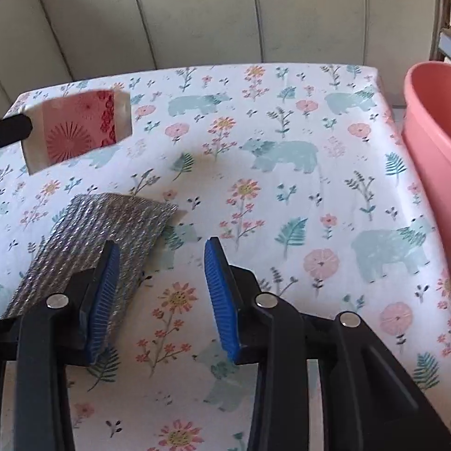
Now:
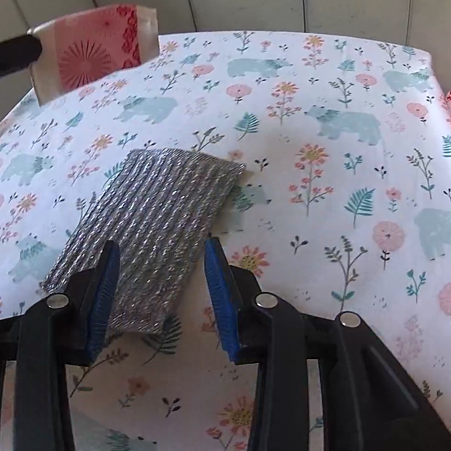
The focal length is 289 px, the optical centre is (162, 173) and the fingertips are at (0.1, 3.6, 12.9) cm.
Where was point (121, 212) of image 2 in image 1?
[64, 255]
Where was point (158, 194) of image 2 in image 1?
[97, 237]
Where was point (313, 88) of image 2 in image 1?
[250, 121]
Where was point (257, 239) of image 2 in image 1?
[187, 275]
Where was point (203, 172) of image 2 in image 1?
[137, 215]
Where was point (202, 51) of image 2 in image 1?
[146, 91]
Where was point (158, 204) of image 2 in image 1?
[96, 247]
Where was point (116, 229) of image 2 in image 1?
[60, 271]
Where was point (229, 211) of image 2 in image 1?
[161, 251]
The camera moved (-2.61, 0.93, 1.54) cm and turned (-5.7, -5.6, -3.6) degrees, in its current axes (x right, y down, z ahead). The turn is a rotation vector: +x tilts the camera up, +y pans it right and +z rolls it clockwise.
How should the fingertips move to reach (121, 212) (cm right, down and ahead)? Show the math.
In image 1: (64, 255)
Lens distortion: too large to triangulate
Depth by eye: about 18.5 cm
Right of the camera = (x - centre x) * depth / focal length = (121 - 162) * 18.5 / 289 = -2.6 cm
Down from the camera = (y - centre y) * depth / focal length = (212 - 173) * 18.5 / 289 = 2.5 cm
From the fingertips = (right, down, depth) - fingertips = (-2.6, 2.5, 18.5) - (0.1, 3.6, 12.9) = (-2.7, -1.1, 5.6) cm
Between the fingers? no
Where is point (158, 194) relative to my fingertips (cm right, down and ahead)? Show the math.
In image 1: (97, 237)
Lens distortion: too large to triangulate
Depth by eye: about 18.8 cm
Right of the camera = (x - centre x) * depth / focal length = (158 - 162) * 18.8 / 289 = -0.3 cm
Down from the camera = (y - centre y) * depth / focal length = (194 - 173) * 18.8 / 289 = 1.4 cm
From the fingertips = (right, down, depth) - fingertips = (-0.3, 1.4, 18.8) - (0.1, 3.6, 12.9) = (-0.4, -2.2, 5.9) cm
Between the fingers? no
